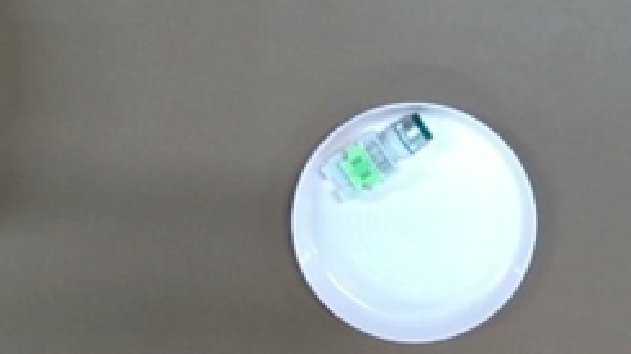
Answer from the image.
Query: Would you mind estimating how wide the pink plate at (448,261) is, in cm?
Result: 18.6 cm
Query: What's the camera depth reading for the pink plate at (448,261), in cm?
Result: 65.7 cm
